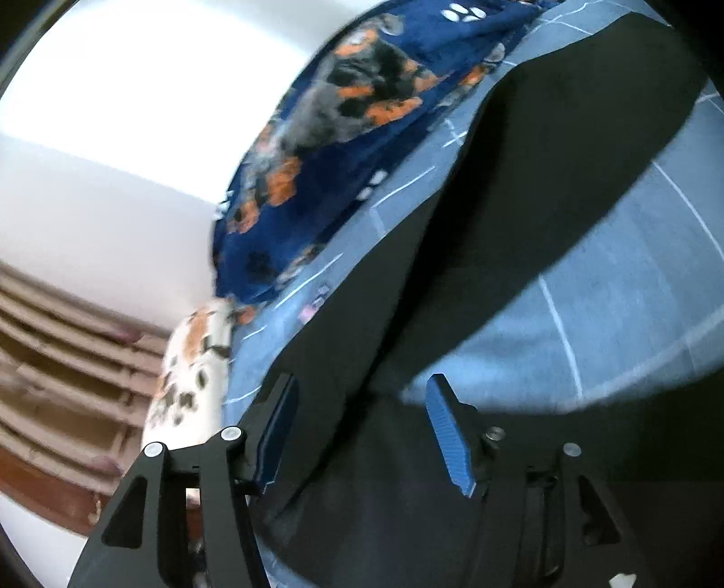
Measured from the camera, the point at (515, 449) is 64 mm away.
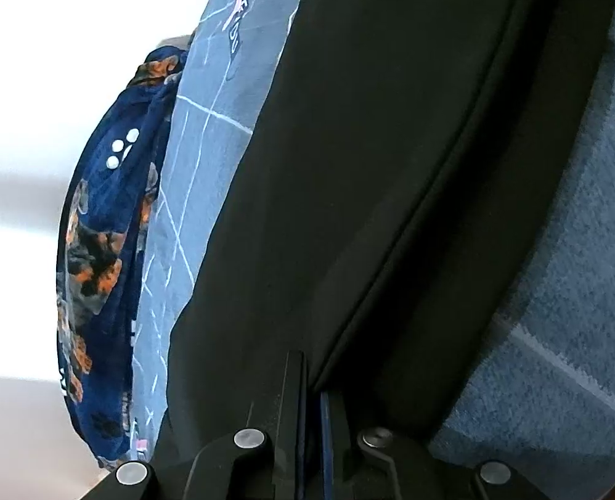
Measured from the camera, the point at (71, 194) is 572 mm away.
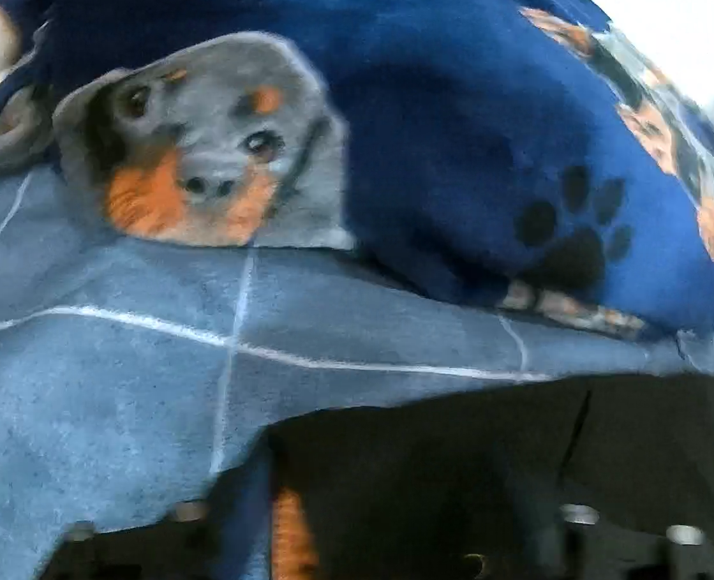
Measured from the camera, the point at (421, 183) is 135 mm away.
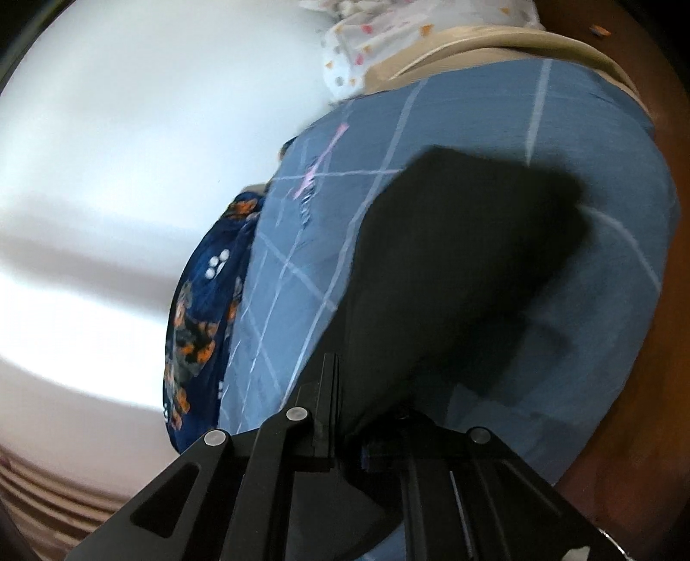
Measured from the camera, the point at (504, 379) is 100 mm away.
